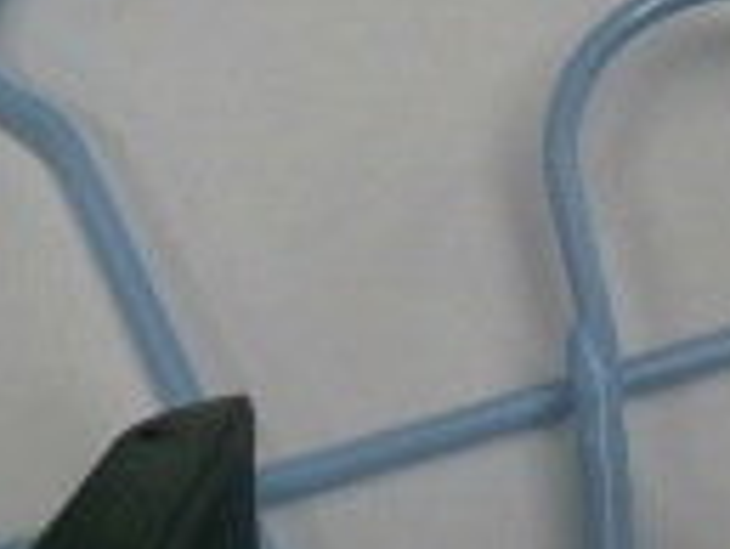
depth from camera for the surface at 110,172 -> 17.0 centimeters
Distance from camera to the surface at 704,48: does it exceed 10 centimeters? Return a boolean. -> true
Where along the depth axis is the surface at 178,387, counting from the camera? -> 15.6 centimeters
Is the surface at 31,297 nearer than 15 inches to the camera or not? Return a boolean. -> true
